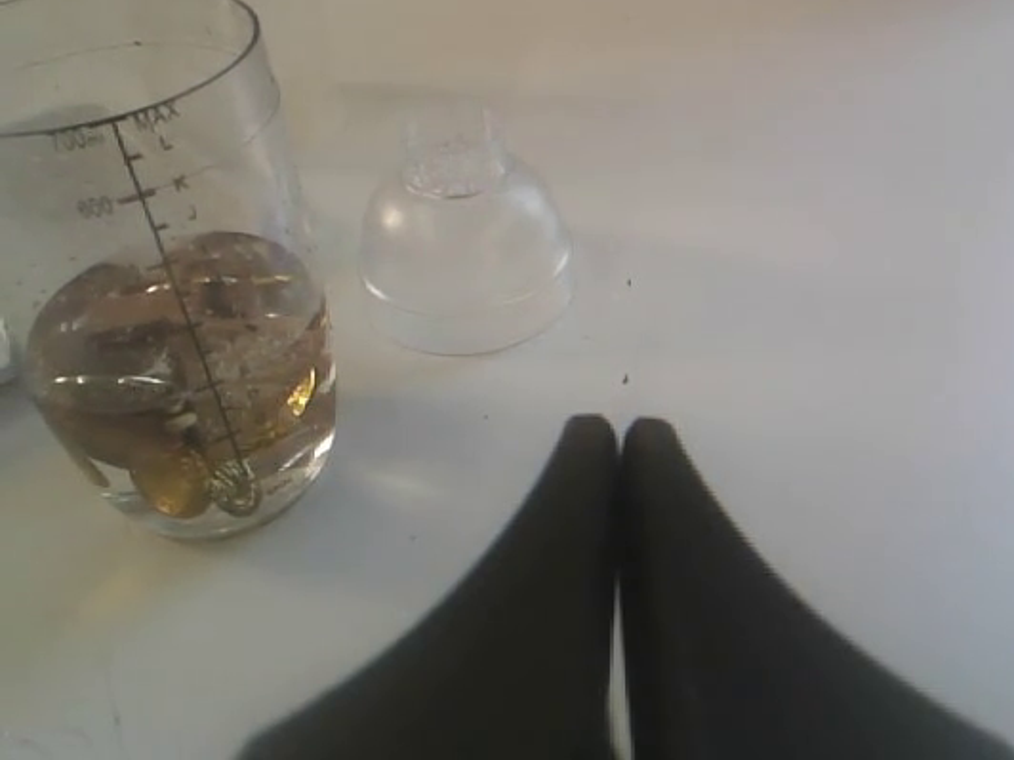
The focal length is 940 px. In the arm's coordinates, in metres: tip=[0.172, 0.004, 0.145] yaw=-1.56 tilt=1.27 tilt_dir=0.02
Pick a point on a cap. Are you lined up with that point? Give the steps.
Cap: pixel (467, 235)
Where the gripper would land, going straight down: below the image
Gap right in the image ≈ -0.055 m
Gap up in the image ≈ 0.207 m
Image right, in the arm's axes = (cos(yaw), sin(yaw)) = (cos(-1.56), sin(-1.56)) = (0.011, -1.000)
Image up, in the arm's axes = (-sin(yaw), cos(yaw)) = (1.000, 0.011)
Move = gap right · image right + gap up · image up = -0.055 · (0.011, -1.000) + 0.207 · (1.000, 0.011) = (0.206, 0.057) m
New position = tip + move = (0.172, 0.004) + (0.206, 0.057) = (0.378, 0.061) m
Length of the move = √(0.206² + 0.057²) = 0.214 m
Lined up (within 0.02 m)? 0.214 ≥ 0.02, so no
